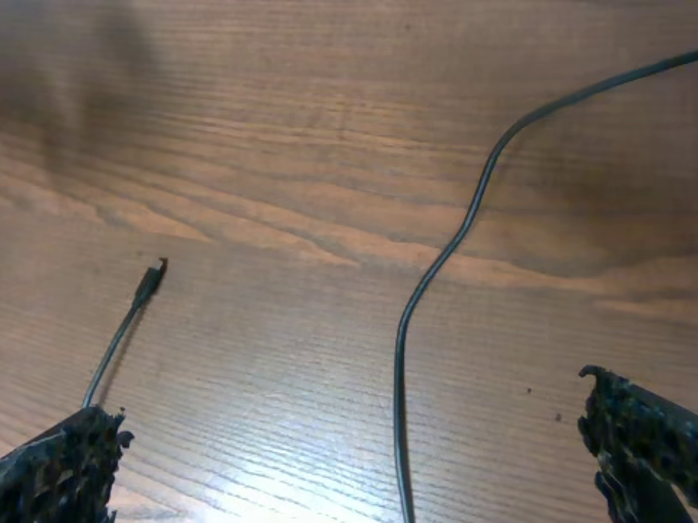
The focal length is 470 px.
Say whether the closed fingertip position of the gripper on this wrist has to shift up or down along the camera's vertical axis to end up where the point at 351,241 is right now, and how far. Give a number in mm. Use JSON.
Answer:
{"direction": "up", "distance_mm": 47}

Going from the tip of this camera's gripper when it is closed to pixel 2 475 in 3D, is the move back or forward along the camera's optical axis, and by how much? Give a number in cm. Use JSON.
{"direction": "back", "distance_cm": 2.9}

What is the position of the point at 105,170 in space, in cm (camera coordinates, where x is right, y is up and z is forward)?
(-18.7, 7.0, 35.4)

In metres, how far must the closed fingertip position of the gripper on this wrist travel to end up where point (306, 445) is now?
0.214

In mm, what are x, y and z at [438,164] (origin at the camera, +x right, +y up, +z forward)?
(57, 62, 304)

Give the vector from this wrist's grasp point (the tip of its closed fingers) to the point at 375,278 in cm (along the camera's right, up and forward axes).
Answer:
(2.1, 2.4, 20.5)

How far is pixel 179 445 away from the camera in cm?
30.8

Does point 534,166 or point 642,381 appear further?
point 534,166

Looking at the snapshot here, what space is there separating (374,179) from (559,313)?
138mm

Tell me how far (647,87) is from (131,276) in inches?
14.12

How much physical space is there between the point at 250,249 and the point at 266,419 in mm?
112

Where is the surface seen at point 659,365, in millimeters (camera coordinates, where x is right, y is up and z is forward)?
(169, -57, 262)

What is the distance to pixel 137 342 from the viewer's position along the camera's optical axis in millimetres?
326

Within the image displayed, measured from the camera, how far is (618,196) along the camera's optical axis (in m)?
0.281

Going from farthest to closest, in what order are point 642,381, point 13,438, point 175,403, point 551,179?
point 13,438, point 175,403, point 551,179, point 642,381

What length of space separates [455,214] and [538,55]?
11.5cm

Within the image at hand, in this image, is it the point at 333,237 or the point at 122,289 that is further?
the point at 122,289

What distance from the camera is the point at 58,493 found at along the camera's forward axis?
3.08 inches

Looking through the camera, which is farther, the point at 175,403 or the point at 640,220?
the point at 175,403

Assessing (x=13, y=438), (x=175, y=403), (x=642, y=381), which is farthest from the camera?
(x=13, y=438)

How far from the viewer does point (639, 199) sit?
27.8 cm

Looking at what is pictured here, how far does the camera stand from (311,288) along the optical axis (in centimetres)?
30.7

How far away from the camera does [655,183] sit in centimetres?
27.8

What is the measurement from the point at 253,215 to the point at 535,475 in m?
0.234

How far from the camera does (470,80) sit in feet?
1.014

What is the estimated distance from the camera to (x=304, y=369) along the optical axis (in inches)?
11.80

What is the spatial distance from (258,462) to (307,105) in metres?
0.241
